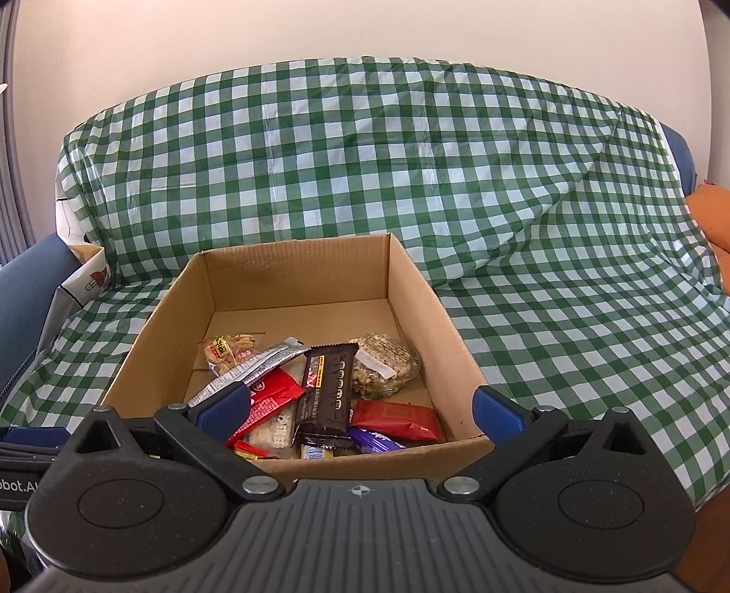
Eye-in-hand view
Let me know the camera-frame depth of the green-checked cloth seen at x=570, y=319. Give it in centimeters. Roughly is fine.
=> Approximately 50 cm.
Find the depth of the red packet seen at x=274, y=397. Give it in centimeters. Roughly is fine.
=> Approximately 30 cm.
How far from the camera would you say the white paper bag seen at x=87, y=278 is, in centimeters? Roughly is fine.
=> Approximately 52 cm.
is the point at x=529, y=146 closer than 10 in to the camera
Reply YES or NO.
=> NO.
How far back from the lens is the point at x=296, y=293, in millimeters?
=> Approximately 468 mm.
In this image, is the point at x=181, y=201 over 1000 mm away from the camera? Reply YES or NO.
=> NO.
